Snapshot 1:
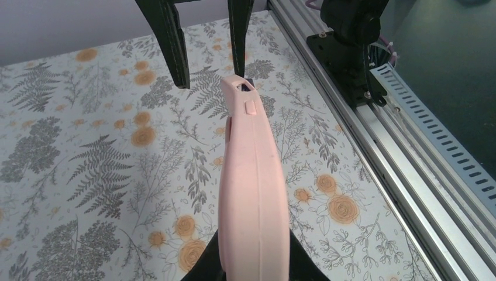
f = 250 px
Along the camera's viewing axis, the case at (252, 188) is 6.5 centimeters out.
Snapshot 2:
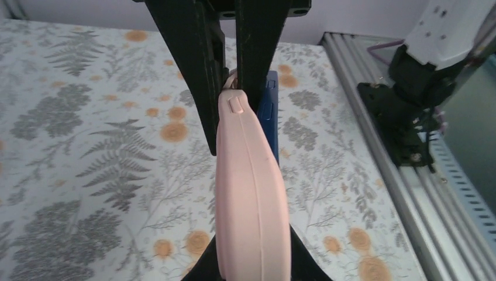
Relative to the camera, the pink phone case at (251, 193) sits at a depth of 6.1 centimeters.
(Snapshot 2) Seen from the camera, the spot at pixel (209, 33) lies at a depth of 10.8 centimeters.
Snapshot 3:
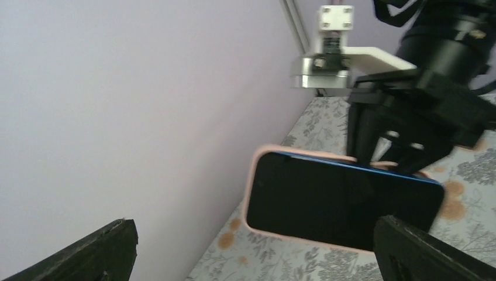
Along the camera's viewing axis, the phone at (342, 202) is 19.9 centimeters out.
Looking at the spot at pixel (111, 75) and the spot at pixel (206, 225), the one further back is the spot at pixel (206, 225).
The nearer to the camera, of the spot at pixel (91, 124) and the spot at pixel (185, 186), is the spot at pixel (91, 124).
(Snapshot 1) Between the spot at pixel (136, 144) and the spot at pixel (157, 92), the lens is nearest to the spot at pixel (136, 144).
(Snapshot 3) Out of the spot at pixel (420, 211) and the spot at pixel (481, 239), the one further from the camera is the spot at pixel (481, 239).
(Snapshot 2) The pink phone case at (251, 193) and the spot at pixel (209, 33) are 7.7 centimeters apart.
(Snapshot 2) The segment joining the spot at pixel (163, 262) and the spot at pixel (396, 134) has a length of 41.1 centimeters.
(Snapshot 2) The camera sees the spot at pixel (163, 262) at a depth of 27.7 centimeters.
